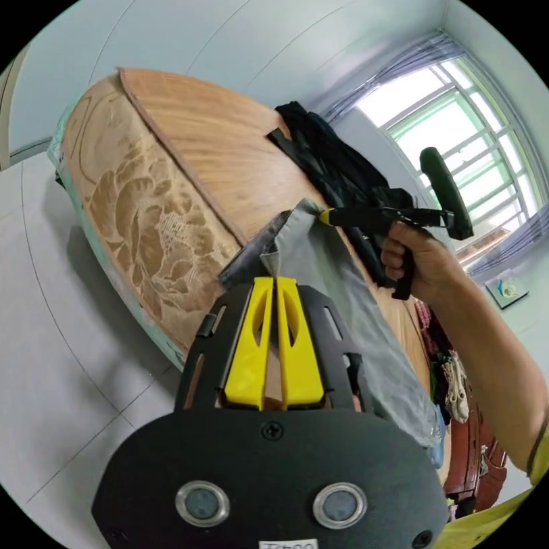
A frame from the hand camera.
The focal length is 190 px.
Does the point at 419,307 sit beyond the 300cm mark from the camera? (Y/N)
N
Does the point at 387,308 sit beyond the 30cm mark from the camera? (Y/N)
Y
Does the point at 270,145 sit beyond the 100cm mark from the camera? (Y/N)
N
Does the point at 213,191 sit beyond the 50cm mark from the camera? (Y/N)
N
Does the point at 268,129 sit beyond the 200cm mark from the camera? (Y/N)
N
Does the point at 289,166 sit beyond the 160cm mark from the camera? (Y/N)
N
